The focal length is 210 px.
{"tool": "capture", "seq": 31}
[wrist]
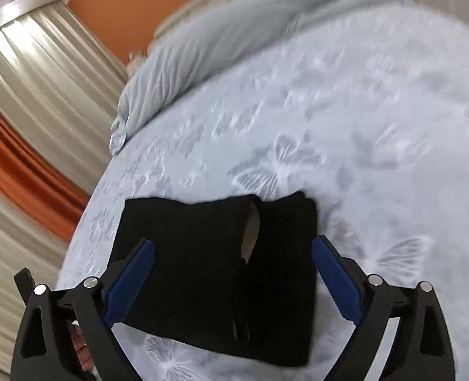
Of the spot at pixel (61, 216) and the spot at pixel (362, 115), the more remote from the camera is the spot at pixel (61, 216).
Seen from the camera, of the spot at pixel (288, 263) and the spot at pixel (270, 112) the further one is the spot at pixel (270, 112).
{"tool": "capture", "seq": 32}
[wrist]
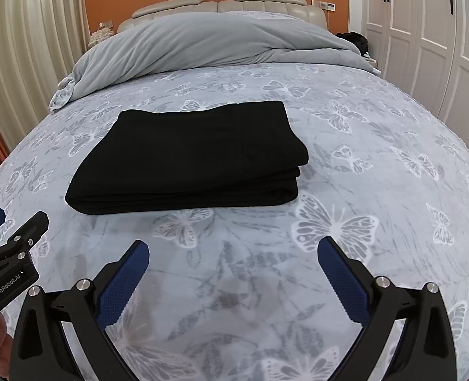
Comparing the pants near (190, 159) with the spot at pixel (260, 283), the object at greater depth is the pants near (190, 159).
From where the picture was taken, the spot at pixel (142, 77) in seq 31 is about 78.6 centimeters away.
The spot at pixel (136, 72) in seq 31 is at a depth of 80.6 centimeters.
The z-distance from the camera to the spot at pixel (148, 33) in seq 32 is 62.0 centimeters.
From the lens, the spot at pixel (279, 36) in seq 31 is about 62.5 centimeters away.
